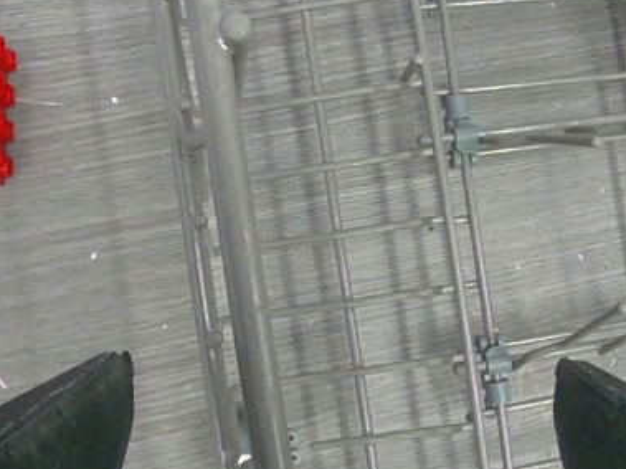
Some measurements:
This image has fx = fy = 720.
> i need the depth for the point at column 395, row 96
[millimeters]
356
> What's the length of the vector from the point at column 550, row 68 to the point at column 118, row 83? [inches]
8.4
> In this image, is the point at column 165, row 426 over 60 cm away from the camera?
No.
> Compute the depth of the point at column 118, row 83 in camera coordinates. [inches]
13.4
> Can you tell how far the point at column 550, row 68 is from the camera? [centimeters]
36.6
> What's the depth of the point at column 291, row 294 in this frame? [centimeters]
34.0
